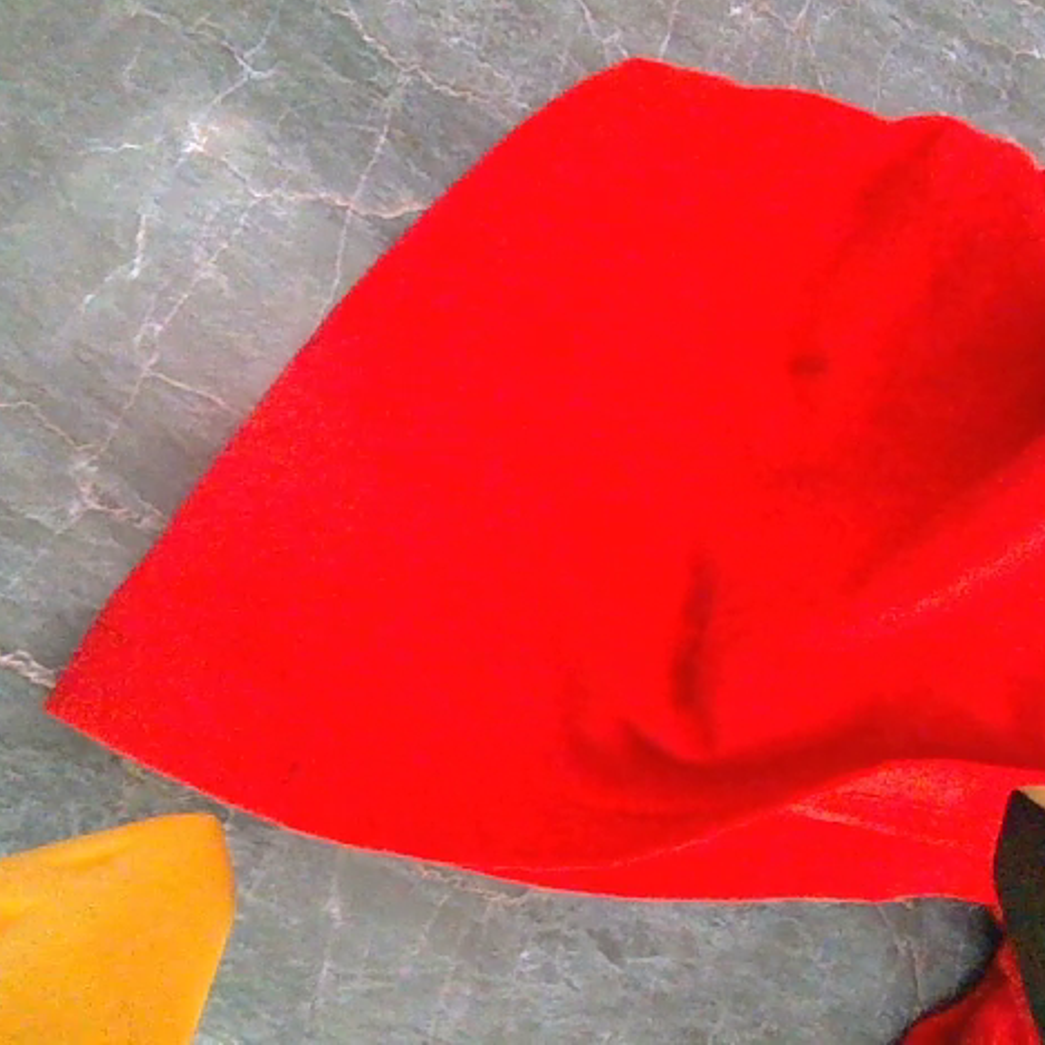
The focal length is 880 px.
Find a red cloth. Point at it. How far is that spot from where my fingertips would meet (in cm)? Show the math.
Where the fingertips would meet: pixel (609, 836), depth: about 9.4 cm
Red cloth: pixel (784, 476), depth: about 16.7 cm
Forward = object depth - fingertip depth = 16.7 - 9.4 = 7.3 cm
Right of the fingertips: about 3.4 cm
Down from the fingertips: about -4.1 cm
Straight-line distance = sqrt(forward^2 + right^2 + down^2) = sqrt(7.3^2 + 3.4^2 + (-4.1)^2) = 9.0 cm
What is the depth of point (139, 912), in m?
0.077
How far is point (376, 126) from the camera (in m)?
0.147
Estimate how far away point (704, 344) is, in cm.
16.6
